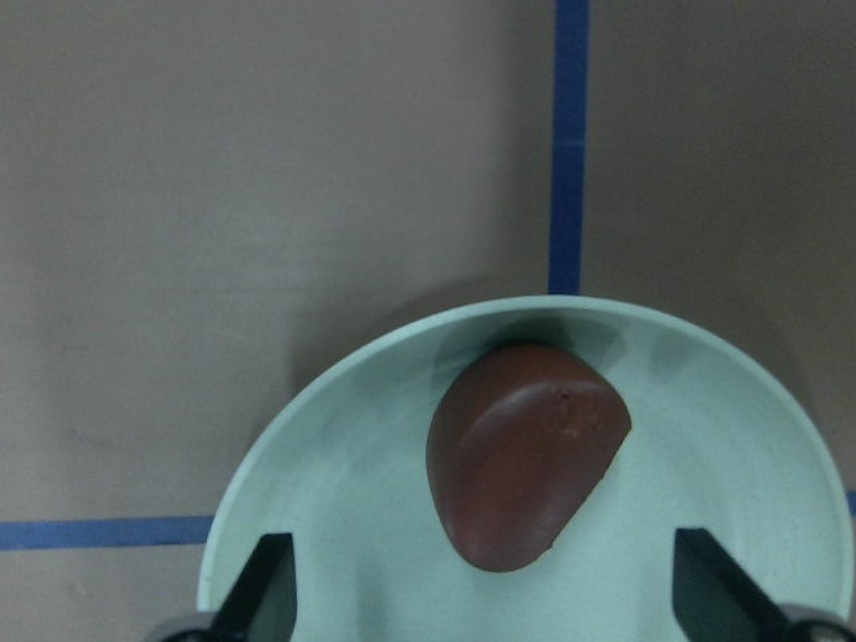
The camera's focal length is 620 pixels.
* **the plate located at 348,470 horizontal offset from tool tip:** 1.5 in left
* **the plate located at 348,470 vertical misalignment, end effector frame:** 0.3 in up
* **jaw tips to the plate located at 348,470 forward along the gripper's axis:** 1.4 in
